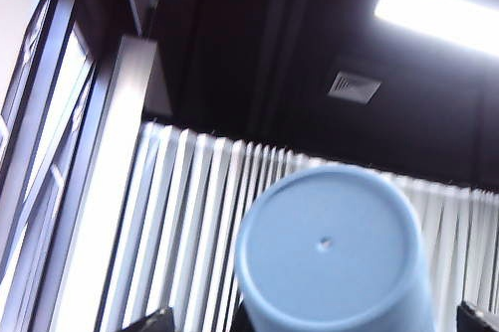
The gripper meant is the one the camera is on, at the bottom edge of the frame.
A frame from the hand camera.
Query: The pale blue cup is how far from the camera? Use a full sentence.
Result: The image puts the pale blue cup at a depth of 13.2 cm.
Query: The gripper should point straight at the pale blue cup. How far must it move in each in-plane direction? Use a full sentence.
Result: The sideways and vertical offset from the gripper's axis to the pale blue cup is 0.5 cm to the right and 1.3 cm up.
